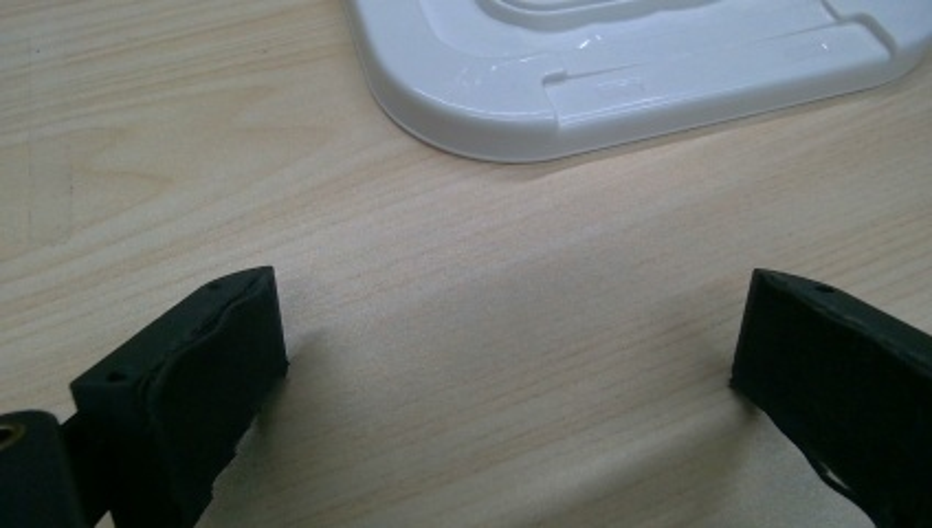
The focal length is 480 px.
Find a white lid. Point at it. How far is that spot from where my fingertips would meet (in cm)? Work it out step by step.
Where the fingertips would meet: pixel (506, 296), depth ≈ 11.4 cm
White lid: pixel (616, 75), depth ≈ 12.0 cm
Forward = object depth - fingertip depth = 12.0 - 11.4 = 0.6 cm
Right of the fingertips ≈ 2.9 cm
Down from the fingertips ≈ -5.5 cm
Straight-line distance = √(forward² + right² + down²) = √(0.6² + 2.9² + (-5.5)²) = 6.2 cm
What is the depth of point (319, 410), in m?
0.095
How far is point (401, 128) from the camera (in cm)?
12.6
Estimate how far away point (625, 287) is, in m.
0.106
